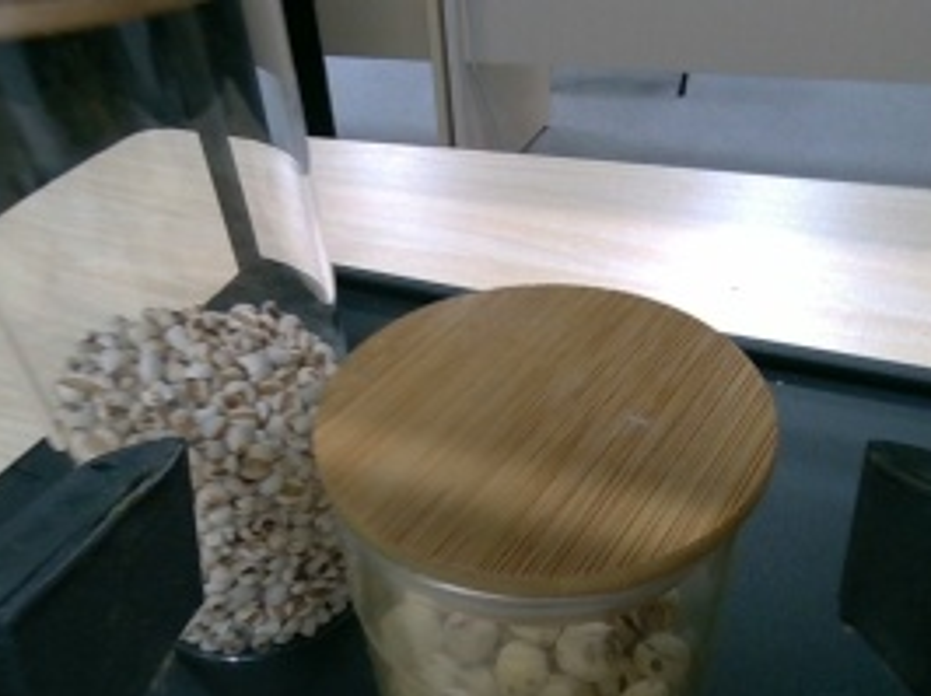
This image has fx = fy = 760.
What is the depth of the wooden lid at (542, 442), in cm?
12.1
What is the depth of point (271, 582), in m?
0.175
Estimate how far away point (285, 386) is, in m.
0.151
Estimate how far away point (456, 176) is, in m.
0.440
